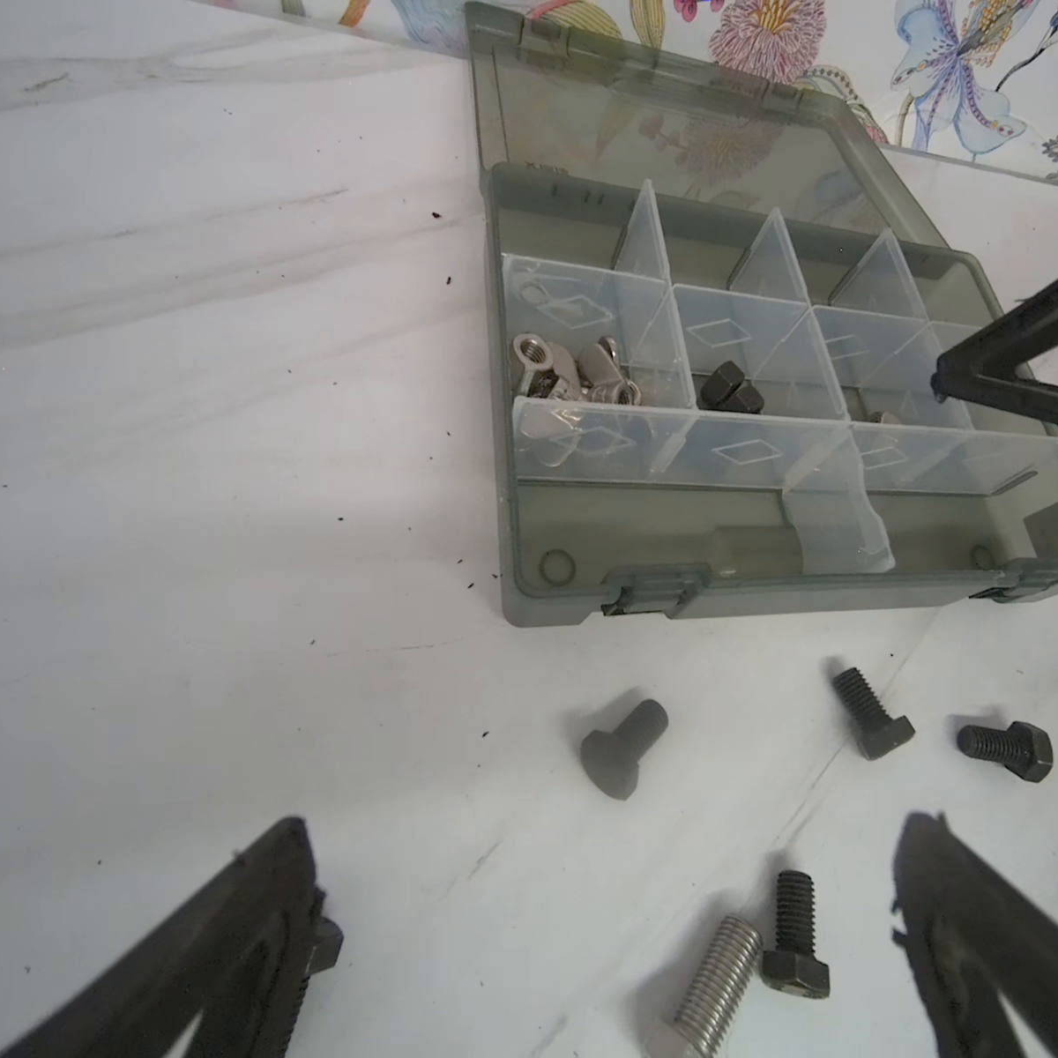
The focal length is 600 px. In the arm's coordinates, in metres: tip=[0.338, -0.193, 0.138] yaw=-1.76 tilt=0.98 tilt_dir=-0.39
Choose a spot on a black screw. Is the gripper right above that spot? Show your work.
Black screw: pixel (883, 733)
Spot straight below the gripper: (492, 852)
Offset right in the image: about 0.154 m
Offset up in the image: about 0.039 m
Image right, in the arm's axes = (cos(yaw), sin(yaw)) = (cos(-1.76), sin(-1.76)) = (-0.188, -0.982)
Image up, in the arm's axes = (-sin(yaw), cos(yaw)) = (0.982, -0.188)
Move = offset right * image right + offset up * image up = 0.154 * (-0.188, -0.982) + 0.039 * (0.982, -0.188) = (0.009, -0.159) m
Goal = tip + move = (0.338, -0.193) + (0.009, -0.159) = (0.347, -0.352) m
Length of the move = sqrt(0.009^2 + (-0.159)^2) = 0.159 m
Lined up (within 0.02 m)? 0.159 >= 0.02, so no
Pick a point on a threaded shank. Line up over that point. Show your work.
Threaded shank: pixel (795, 890)
Spot straight below the gripper: (492, 852)
Offset right in the image: about 0.110 m
Offset up in the image: about -0.012 m
Image right, in the arm's axes = (cos(yaw), sin(yaw)) = (cos(-1.76), sin(-1.76)) = (-0.188, -0.982)
Image up, in the arm's axes = (-sin(yaw), cos(yaw)) = (0.982, -0.188)
Move = offset right * image right + offset up * image up = 0.110 * (-0.188, -0.982) + (-0.012) * (0.982, -0.188) = (-0.032, -0.106) m
Goal = tip + move = (0.338, -0.193) + (-0.032, -0.106) = (0.306, -0.299) m
Length of the move = sqrt((-0.032)^2 + (-0.106)^2) = 0.111 m
Lined up already (within 0.02 m)? 0.111 >= 0.02, so no
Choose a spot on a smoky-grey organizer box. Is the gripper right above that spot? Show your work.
Smoky-grey organizer box: pixel (784, 266)
Spot straight below the gripper: (492, 852)
Offset right in the image: about 0.119 m
Offset up in the image: about 0.243 m
Image right, in the arm's axes = (cos(yaw), sin(yaw)) = (cos(-1.76), sin(-1.76)) = (-0.188, -0.982)
Image up, in the arm's axes = (-sin(yaw), cos(yaw)) = (0.982, -0.188)
Move = offset right * image right + offset up * image up = 0.119 * (-0.188, -0.982) + 0.243 * (0.982, -0.188) = (0.216, -0.163) m
Goal = tip + move = (0.338, -0.193) + (0.216, -0.163) = (0.554, -0.356) m
Length of the move = sqrt(0.216^2 + (-0.163)^2) = 0.271 m
Lined up (within 0.02 m)? 0.271 >= 0.02, so no
